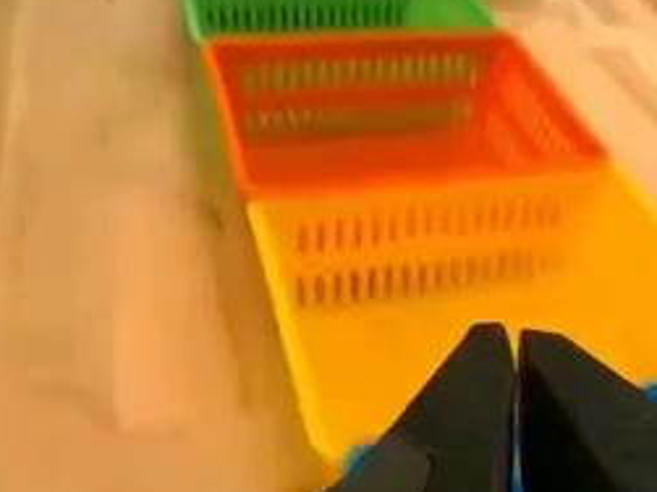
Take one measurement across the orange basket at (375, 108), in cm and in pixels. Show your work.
Actual span ≈ 15.5 cm
Edges: (220, 118), (557, 90)
Apparent span = √((557 - 220)² + (118 - 90)²) = 338 px
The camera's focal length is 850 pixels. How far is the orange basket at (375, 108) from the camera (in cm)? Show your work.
Distance = focal length · actual span / apparent span = 850 · 15.5 / 338 = 39.0 cm
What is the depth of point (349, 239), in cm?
31.4
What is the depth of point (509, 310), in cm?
35.0
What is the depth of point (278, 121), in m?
0.404
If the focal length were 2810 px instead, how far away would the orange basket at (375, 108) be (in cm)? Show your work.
Distance = focal length · actual span / apparent span = 2810 · 15.5 / 338 = 128.9 cm
